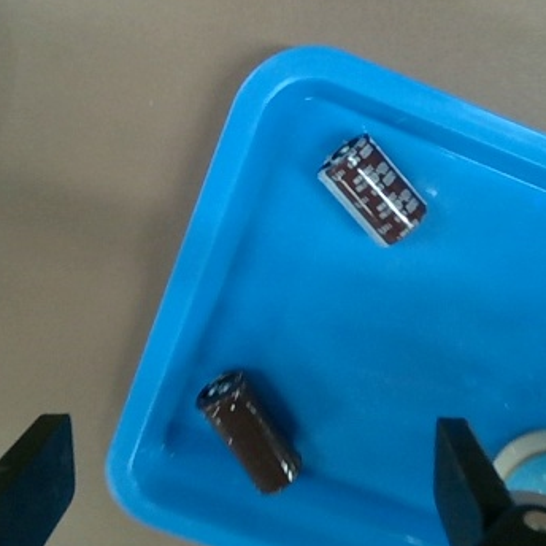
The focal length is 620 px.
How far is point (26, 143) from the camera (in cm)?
30.4
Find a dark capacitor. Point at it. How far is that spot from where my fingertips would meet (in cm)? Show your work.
Where the fingertips would meet: at (253, 450), depth ≈ 16.4 cm
Dark capacitor: at (249, 430), depth ≈ 31.3 cm
Forward = object depth - fingertip depth = 31.3 - 16.4 = 14.9 cm
Right of the fingertips ≈ -1.1 cm
Down from the fingertips ≈ 4.6 cm
Straight-line distance = √(forward² + right² + down²) = √(14.9² + (-1.1)² + 4.6²) = 15.6 cm
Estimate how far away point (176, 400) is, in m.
0.331
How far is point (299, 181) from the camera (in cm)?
30.1
